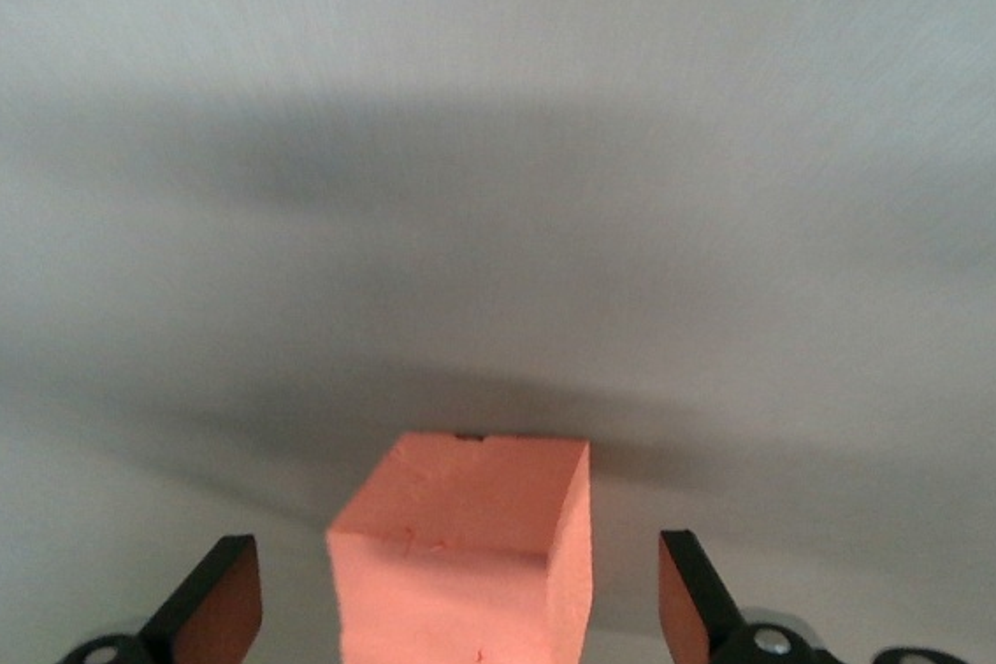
Question: I want to touch the block seen at <459, 550>. How should I move, in my own frame?
Answer: 0.0cm left, 0.1cm down, 0.1cm back

